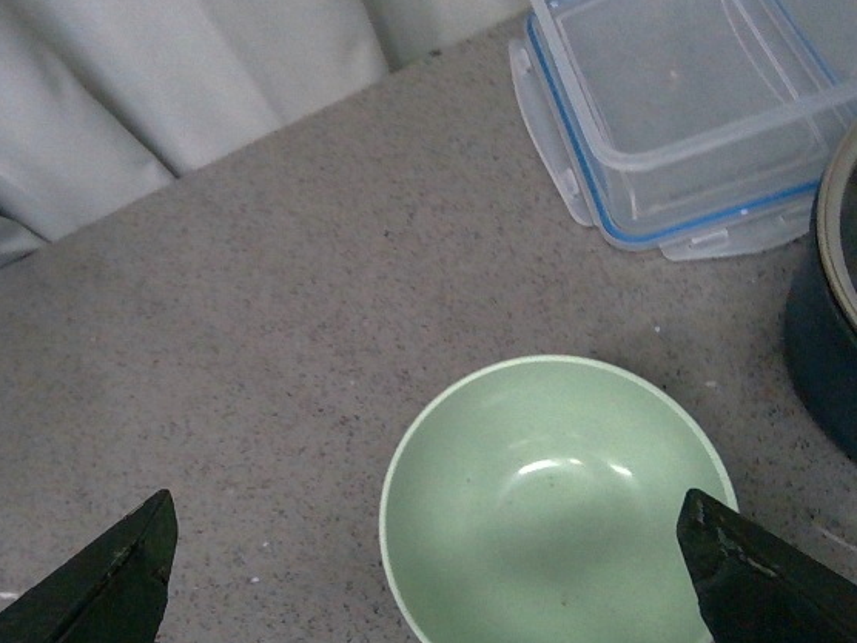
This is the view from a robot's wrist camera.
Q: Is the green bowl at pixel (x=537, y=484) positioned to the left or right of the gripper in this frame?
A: right
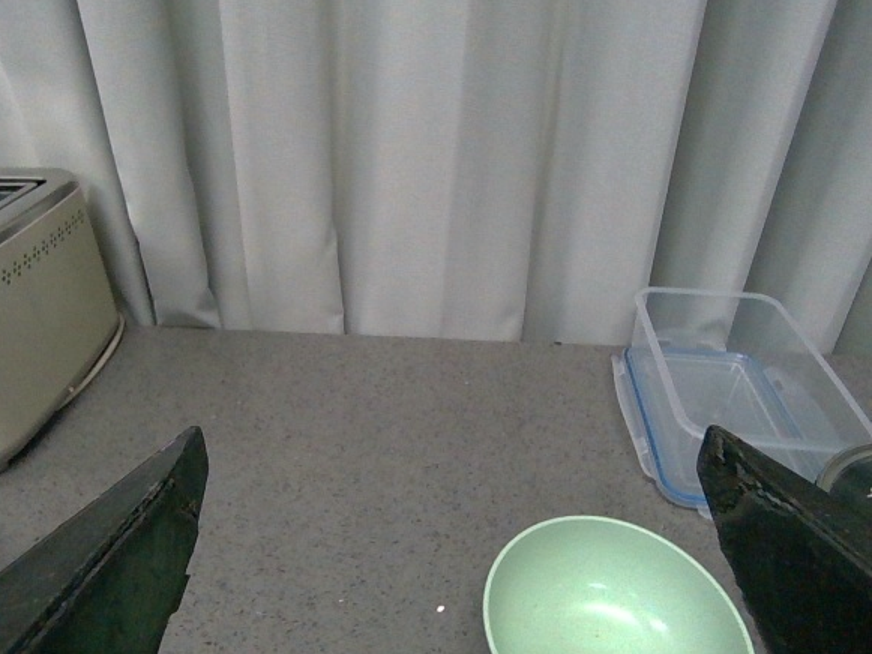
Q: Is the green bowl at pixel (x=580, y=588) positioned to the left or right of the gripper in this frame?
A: right
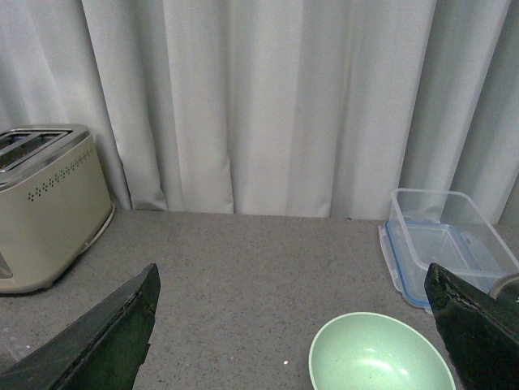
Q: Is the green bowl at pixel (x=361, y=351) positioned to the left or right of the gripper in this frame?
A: right
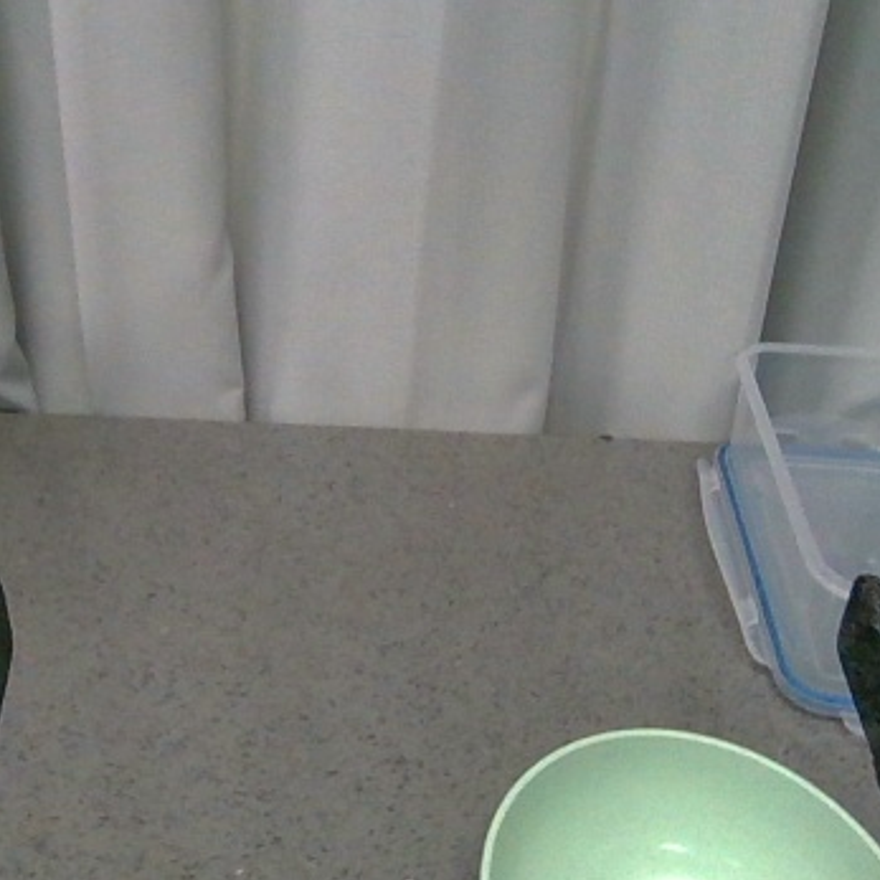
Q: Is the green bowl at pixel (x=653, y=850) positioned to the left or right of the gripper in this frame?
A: right
